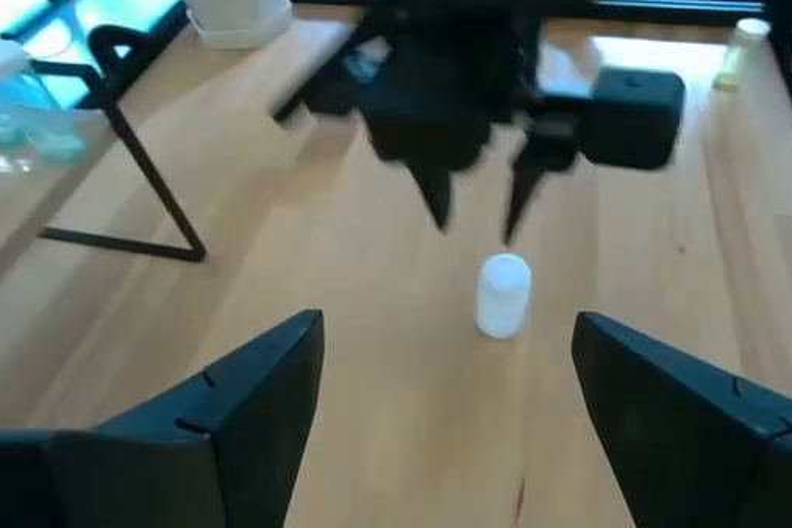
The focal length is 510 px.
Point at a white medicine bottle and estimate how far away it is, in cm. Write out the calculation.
Pixel: (502, 296)
Edge pixels: (475, 294), (529, 297)
Size in pixels = √((529 - 475)² + (297 - 294)²) = 54 px
True size ≈ 3.6 cm
Depth = focal length · true size / size in pixels = 510 · 3.6 / 54 = 34.0 cm
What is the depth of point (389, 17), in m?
0.242
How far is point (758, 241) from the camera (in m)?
0.405
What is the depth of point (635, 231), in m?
0.417
